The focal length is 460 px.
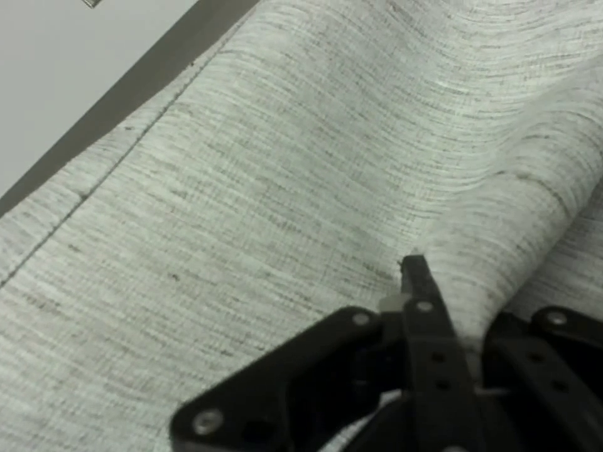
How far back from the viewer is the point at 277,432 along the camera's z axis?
0.087 meters

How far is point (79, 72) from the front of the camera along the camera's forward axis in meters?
1.136

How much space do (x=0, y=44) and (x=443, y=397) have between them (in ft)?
4.210

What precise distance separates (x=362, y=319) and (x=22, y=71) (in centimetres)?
124.0

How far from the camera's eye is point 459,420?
0.246 ft

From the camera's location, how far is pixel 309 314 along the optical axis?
0.164m

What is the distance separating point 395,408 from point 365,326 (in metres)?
0.027

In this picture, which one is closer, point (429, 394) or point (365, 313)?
point (429, 394)

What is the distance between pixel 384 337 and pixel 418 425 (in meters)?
0.044

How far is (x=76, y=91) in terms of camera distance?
115.2cm

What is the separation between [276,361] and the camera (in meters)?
0.104

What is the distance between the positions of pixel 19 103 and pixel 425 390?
1282 millimetres

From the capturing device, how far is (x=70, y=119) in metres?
1.173

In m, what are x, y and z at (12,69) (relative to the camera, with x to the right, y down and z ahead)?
(-0.650, -0.354, 1.100)

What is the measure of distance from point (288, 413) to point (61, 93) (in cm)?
124.5

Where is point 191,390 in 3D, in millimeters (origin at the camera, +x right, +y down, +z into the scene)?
(-36, 54, 155)

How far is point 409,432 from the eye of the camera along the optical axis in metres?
0.083

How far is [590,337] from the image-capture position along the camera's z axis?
0.106m

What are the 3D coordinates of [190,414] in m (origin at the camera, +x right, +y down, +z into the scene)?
(-0.021, 0.036, 0.089)
